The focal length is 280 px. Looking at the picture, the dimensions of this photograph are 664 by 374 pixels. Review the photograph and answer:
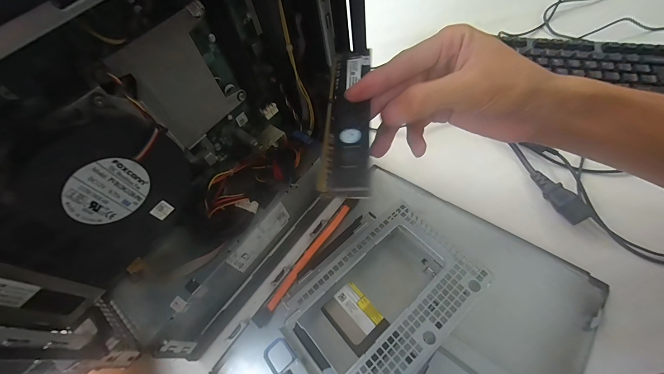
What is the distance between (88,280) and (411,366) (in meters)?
0.235

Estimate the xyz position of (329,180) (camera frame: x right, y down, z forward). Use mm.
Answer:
(-2, -4, 170)

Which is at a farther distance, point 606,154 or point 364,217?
point 364,217

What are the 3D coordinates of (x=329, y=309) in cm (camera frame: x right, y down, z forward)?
(-0.2, 12.5, 28.9)

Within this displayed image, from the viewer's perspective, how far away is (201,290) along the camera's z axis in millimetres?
263

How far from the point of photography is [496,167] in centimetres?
34.8

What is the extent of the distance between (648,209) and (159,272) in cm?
50.6

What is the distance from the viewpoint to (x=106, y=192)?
161 millimetres

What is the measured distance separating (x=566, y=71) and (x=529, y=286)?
30.1 centimetres

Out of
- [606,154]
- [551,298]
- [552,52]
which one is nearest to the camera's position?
[606,154]

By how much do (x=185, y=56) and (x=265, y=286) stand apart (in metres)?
0.238

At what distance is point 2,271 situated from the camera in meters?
0.140

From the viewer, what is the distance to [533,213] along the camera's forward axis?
322 mm

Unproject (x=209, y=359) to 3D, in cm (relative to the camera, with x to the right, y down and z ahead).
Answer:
(-12.9, 18.0, 29.8)

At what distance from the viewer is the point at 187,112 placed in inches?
8.82

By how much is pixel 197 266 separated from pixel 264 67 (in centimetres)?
20.4

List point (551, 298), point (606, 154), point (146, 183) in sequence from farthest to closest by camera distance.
point (551, 298) → point (606, 154) → point (146, 183)

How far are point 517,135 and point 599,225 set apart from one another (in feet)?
0.590

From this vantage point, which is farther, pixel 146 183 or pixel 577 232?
pixel 577 232

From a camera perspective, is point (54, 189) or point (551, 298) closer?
point (54, 189)

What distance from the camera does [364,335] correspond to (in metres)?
0.271

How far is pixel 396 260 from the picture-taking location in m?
0.297

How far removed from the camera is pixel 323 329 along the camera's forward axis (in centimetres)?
27.2
